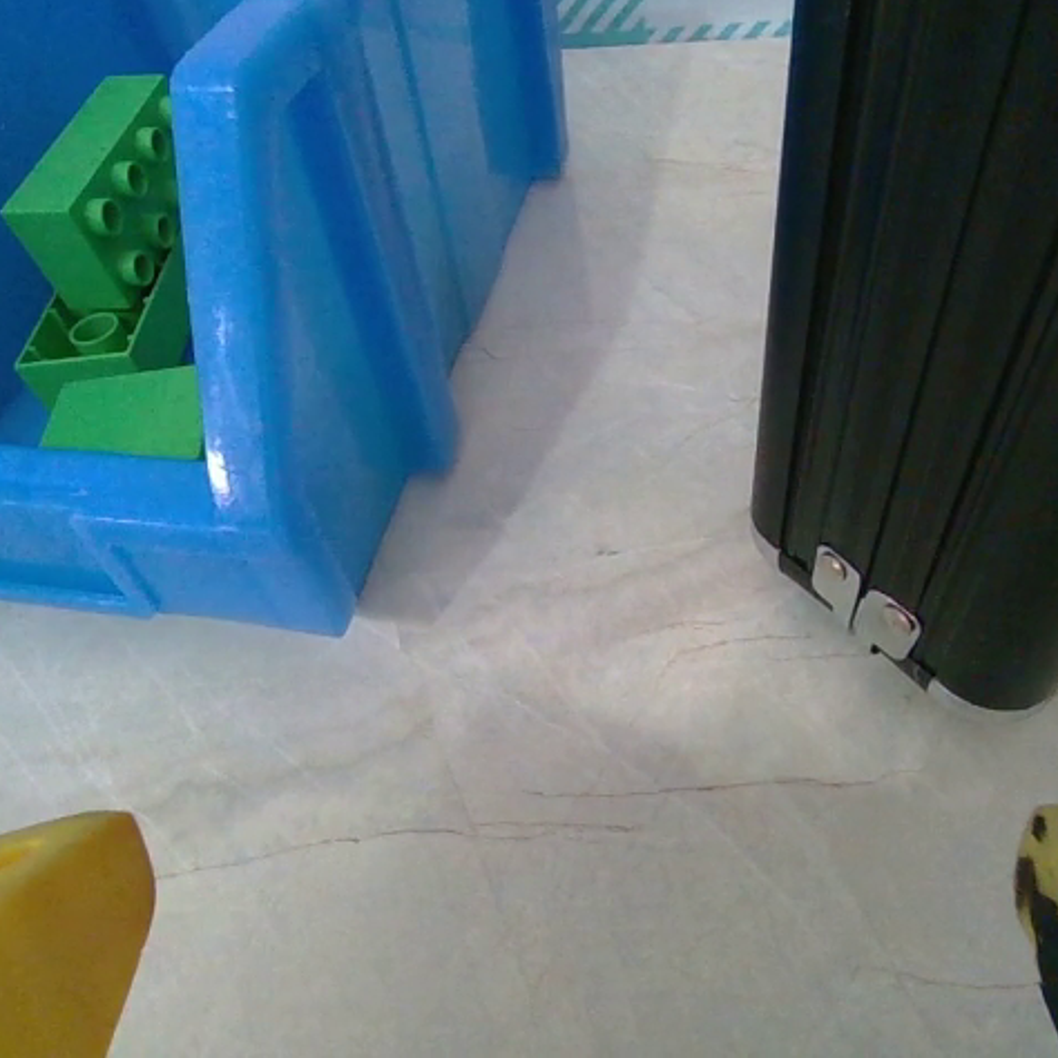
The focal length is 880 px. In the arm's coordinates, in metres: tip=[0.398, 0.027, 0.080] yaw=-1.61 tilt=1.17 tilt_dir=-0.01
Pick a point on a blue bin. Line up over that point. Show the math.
Blue bin: at (367, 130)
Where the gripper would land: (615, 1003)
Gap right in the image ≈ -0.034 m
Gap up in the image ≈ 0.118 m
Image right, in the arm's axes = (cos(yaw), sin(yaw)) = (cos(-1.61), sin(-1.61)) = (-0.039, -0.999)
Image up, in the arm's axes = (-sin(yaw), cos(yaw)) = (0.999, -0.039)
Move = gap right × image right + gap up × image up = -0.034 × (-0.039, -0.999) + 0.118 × (0.999, -0.039) = (0.119, 0.029) m
Goal = tip + move = (0.398, 0.027) + (0.119, 0.029) = (0.517, 0.056) m
Distance to move = √(0.119² + 0.029²) = 0.122 m
Already lined up (within 0.02 m)? 0.122 ≥ 0.02, so no
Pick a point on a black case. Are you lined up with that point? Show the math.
Black case: at (1027, 387)
Where the gripper would land: (615, 1003)
Gap right in the image ≈ 0.055 m
Gap up in the image ≈ 0.046 m
Image right, in the arm's axes = (cos(yaw), sin(yaw)) = (cos(-1.61), sin(-1.61)) = (-0.039, -0.999)
Image up, in the arm's axes = (-sin(yaw), cos(yaw)) = (0.999, -0.039)
Move = gap right × image right + gap up × image up = 0.055 × (-0.039, -0.999) + 0.046 × (0.999, -0.039) = (0.044, -0.057) m
Goal = tip + move = (0.398, 0.027) + (0.044, -0.057) = (0.442, -0.030) m
Distance to move = √(0.044² + (-0.057)²) = 0.072 m
Lined up (within 0.02 m)? 0.072 ≥ 0.02, so no
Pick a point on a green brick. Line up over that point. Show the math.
Green brick: at (94, 208)
Where the gripper would land: (615, 1003)
Gap right in the image ≈ -0.121 m
Gap up in the image ≈ 0.168 m
Image right, in the arm's axes = (cos(yaw), sin(yaw)) = (cos(-1.61), sin(-1.61)) = (-0.039, -0.999)
Image up, in the arm's axes = (-sin(yaw), cos(yaw)) = (0.999, -0.039)
Move = gap right × image right + gap up × image up = -0.121 × (-0.039, -0.999) + 0.168 × (0.999, -0.039) = (0.173, 0.114) m
Goal = tip + move = (0.398, 0.027) + (0.173, 0.114) = (0.571, 0.141) m
Distance to move = √(0.173² + 0.114²) = 0.207 m
Already lined up (within 0.02 m)? 0.207 ≥ 0.02, so no
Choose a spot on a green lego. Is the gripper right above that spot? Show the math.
Green lego: at (70, 349)
Where the gripper would land: (615, 1003)
Gap right in the image ≈ -0.141 m
Gap up in the image ≈ 0.158 m
Image right, in the arm's axes = (cos(yaw), sin(yaw)) = (cos(-1.61), sin(-1.61)) = (-0.039, -0.999)
Image up, in the arm's axes = (-sin(yaw), cos(yaw)) = (0.999, -0.039)
Move = gap right × image right + gap up × image up = -0.141 × (-0.039, -0.999) + 0.158 × (0.999, -0.039) = (0.163, 0.135) m
Goal = tip + move = (0.398, 0.027) + (0.163, 0.135) = (0.561, 0.162) m
Distance to move = √(0.163² + 0.135²) = 0.212 m
Lined up (within 0.02 m)? 0.212 ≥ 0.02, so no
